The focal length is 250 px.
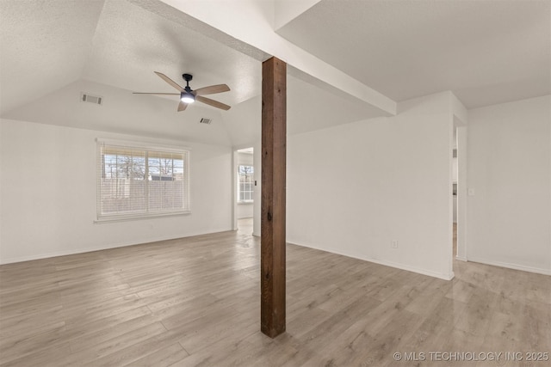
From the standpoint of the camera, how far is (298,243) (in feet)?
17.9

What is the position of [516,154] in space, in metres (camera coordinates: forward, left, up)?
(3.77, -3.67, 0.45)

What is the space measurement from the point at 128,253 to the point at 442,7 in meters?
5.60

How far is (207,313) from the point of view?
2496 millimetres

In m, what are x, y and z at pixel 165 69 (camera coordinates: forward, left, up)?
(3.34, 1.48, 1.55)

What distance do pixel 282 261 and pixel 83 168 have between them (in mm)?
4757

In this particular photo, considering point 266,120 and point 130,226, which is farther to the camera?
point 130,226

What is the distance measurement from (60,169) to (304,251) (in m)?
4.86

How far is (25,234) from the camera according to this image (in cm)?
427

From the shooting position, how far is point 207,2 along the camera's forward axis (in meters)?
1.72

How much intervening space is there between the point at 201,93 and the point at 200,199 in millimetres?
3675

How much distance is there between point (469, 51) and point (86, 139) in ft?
20.3

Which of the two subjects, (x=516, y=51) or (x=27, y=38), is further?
(x=516, y=51)

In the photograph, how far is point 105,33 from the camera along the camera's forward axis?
2537mm

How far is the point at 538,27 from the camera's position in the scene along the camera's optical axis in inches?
81.3

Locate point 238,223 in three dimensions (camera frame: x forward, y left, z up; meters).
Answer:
(8.48, 1.25, -1.39)

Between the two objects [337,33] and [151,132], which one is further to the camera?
[151,132]

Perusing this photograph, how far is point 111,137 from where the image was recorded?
5180mm

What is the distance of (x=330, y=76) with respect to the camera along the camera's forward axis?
2.75 m

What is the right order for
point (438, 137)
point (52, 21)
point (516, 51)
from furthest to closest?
point (438, 137) > point (516, 51) > point (52, 21)

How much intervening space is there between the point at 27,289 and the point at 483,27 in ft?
18.3

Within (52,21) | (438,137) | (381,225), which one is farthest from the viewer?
(381,225)

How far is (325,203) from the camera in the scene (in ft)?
16.4
